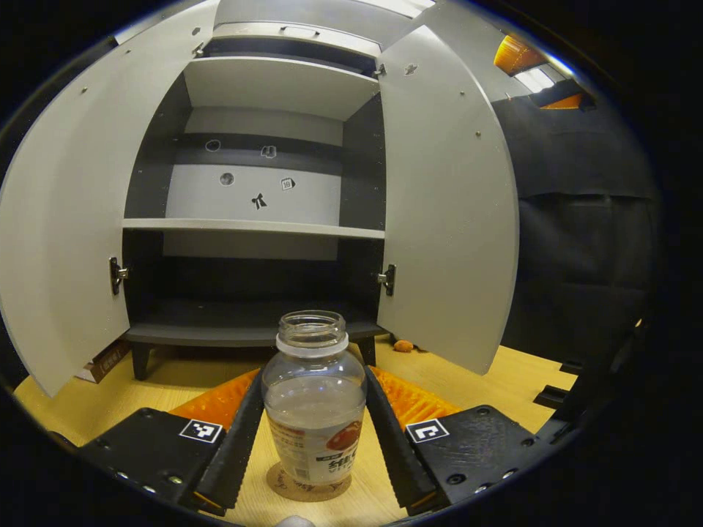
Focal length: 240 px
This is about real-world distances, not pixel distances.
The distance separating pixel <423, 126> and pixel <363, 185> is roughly 9 inches.
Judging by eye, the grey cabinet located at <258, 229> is 12 inches from the camera.
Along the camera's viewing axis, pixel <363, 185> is 21 inches out.
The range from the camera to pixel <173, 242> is 17 inches.
